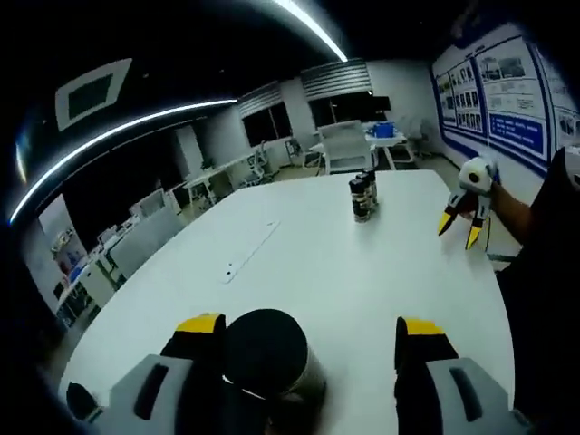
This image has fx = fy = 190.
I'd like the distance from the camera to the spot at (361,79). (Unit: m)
Approx. 3.02 m.
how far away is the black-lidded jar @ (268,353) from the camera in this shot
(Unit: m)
Approx. 0.14 m.
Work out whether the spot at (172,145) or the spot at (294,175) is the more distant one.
The spot at (172,145).
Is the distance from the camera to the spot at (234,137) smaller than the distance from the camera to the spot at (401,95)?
No.
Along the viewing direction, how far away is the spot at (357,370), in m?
Approx. 0.19 m.
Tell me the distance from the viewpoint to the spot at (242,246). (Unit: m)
Approx. 0.54 m.
